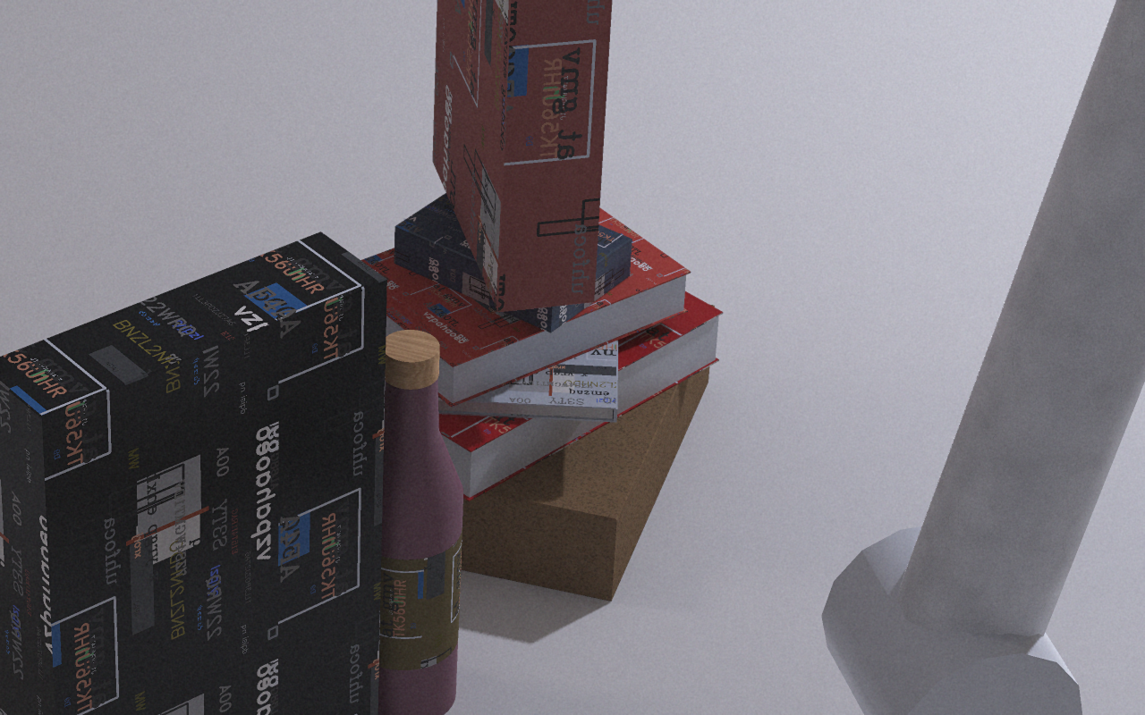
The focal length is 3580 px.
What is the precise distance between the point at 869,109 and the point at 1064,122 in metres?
0.14

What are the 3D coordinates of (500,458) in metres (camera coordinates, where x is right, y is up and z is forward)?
(-0.041, -0.058, 2.031)

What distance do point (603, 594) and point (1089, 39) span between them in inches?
30.69

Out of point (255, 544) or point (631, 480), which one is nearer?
point (255, 544)

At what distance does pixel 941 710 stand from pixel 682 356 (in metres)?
0.43

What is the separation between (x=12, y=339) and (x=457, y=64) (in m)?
0.39

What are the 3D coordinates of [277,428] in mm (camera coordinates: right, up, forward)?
(-146, -35, 1771)

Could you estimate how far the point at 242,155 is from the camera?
2.44 metres

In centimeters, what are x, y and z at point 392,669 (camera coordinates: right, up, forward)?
(-9.7, -16.9, 192.7)

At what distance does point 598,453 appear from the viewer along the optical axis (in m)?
2.07

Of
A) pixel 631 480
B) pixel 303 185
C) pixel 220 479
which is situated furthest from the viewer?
pixel 303 185

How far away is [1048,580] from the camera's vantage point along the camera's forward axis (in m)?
1.75

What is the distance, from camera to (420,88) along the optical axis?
2.53 metres

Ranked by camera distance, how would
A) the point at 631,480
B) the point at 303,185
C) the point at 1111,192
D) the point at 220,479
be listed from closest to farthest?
the point at 1111,192, the point at 220,479, the point at 631,480, the point at 303,185

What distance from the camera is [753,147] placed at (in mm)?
2480

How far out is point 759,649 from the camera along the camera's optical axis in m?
2.02

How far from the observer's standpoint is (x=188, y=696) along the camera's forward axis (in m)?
1.82

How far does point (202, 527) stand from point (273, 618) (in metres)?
0.09

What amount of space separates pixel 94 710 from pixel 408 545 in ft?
0.65

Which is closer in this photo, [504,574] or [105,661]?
[105,661]

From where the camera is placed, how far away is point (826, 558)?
209.3 centimetres

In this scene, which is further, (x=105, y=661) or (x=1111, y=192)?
(x=105, y=661)

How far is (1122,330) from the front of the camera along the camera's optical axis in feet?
5.47
